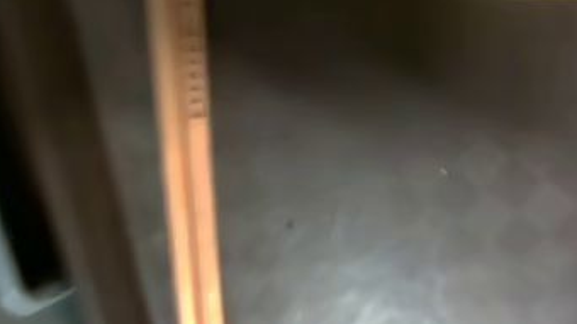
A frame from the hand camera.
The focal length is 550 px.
(1) In this picture, how far from the camera is the chopsticks at (189, 168)?
Solution: 16.0 centimeters
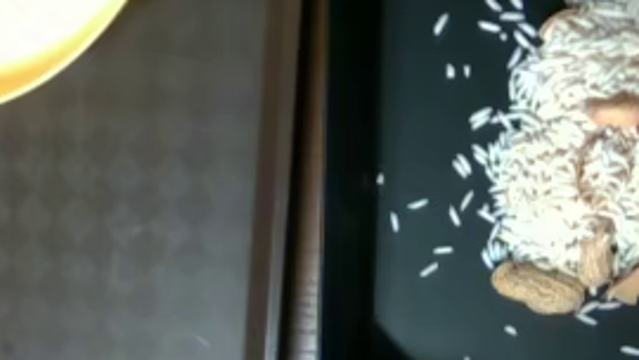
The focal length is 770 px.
(2) In this picture, how far from the camera is the brown tray at (3, 297)?
Solution: 27.8 centimeters
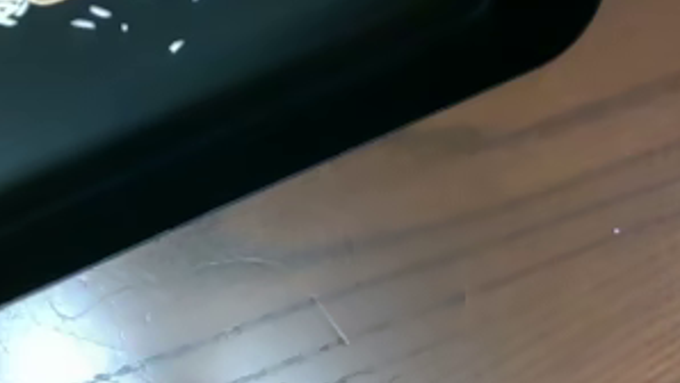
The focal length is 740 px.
(3) In this picture, how far from the camera is the spot at pixel (512, 74)?
Solution: 21.2 centimeters
